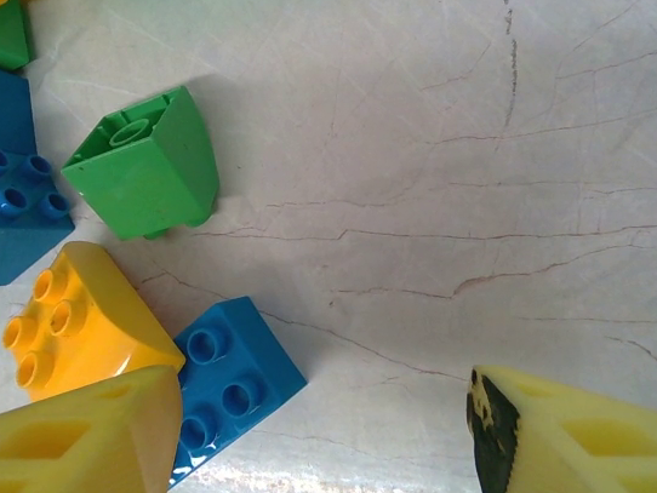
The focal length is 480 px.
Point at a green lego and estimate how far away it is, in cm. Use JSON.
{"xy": [144, 166], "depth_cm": 12.8}
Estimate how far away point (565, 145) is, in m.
0.121
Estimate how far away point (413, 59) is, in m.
0.135
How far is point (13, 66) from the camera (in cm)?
17.4
